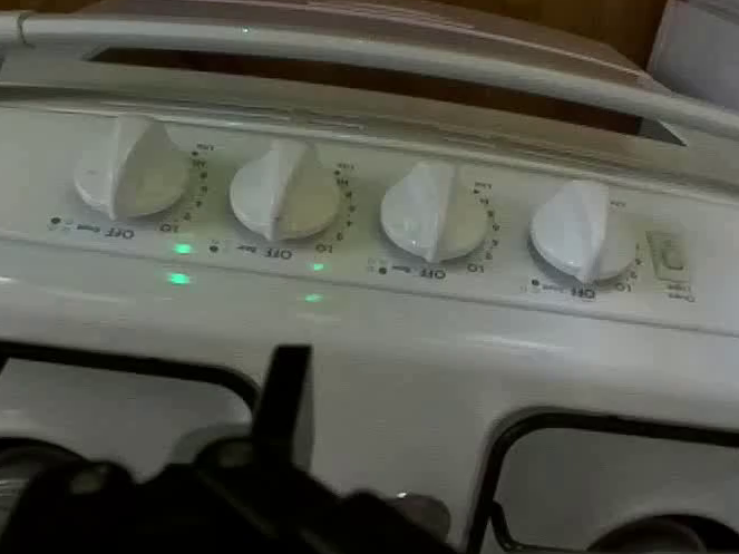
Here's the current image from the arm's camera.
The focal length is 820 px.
pixel 459,362 camera depth:
344 millimeters
depth reading for pixel 603,329:
354 millimeters
direct distance pixel 590,213–pixel 599,309:
44 millimeters
range to pixel 662,107:
474 millimeters
pixel 450,373 depth (from camera):
345 millimeters
farther one between pixel 599,309 and pixel 652,11:
pixel 652,11
direct distance pixel 652,11–pixel 459,362:
1026 millimeters
depth at pixel 590,213:
367 millimeters
